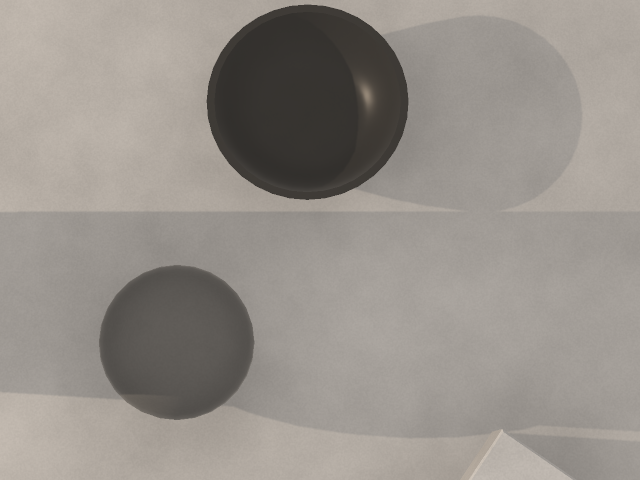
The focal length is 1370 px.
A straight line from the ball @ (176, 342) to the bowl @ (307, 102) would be 12.2 cm long.
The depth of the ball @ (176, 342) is 47.5 cm.
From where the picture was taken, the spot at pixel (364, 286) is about 53.6 cm away.
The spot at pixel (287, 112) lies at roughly 54.4 cm from the camera.
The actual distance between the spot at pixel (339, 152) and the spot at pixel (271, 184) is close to 3.7 cm.
